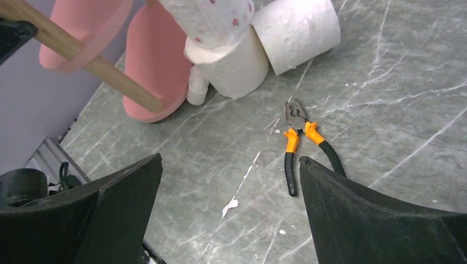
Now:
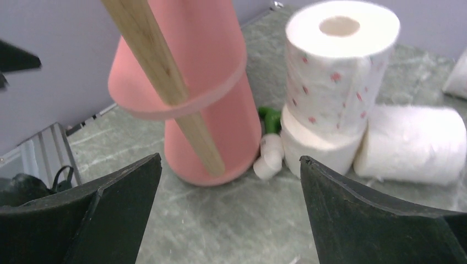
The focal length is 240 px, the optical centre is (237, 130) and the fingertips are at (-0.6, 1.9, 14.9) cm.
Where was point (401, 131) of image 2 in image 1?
[280, 17]
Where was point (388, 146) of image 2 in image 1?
[277, 35]
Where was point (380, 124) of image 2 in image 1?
[262, 22]
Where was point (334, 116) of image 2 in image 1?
[208, 30]
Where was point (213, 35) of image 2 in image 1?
out of view
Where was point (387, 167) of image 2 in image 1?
[288, 53]
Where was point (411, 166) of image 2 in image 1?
[303, 42]
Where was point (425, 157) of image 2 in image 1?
[308, 28]
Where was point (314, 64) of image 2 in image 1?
out of view
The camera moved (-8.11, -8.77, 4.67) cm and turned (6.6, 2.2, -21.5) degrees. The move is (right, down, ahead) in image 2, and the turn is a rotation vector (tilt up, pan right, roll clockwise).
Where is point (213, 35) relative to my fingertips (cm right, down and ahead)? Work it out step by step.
In image 1: out of view, so can't triangulate
Estimated depth ≈ 25.4 cm
Right of the camera ≈ -2.6 cm
Down from the camera ≈ -10.2 cm
Offset = (right, down, depth) − fingertips = (-2.6, -10.2, 25.4) − (-0.6, 1.9, 14.9) = (-2.0, -12.1, 10.5) cm
Between the fingers? no
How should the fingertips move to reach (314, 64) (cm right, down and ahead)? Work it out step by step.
In image 1: out of view, so can't triangulate
Estimated depth ≈ 23.3 cm
Right of the camera = (x − centre x) × depth / focal length = (314 − 237) × 23.3 / 240 = 7.5 cm
Down from the camera = (y − centre y) × depth / focal length = (64 − 130) × 23.3 / 240 = -6.4 cm
Offset = (right, down, depth) − fingertips = (7.5, -6.4, 23.3) − (-0.6, 1.9, 14.9) = (8.1, -8.3, 8.4) cm
Between the fingers? no
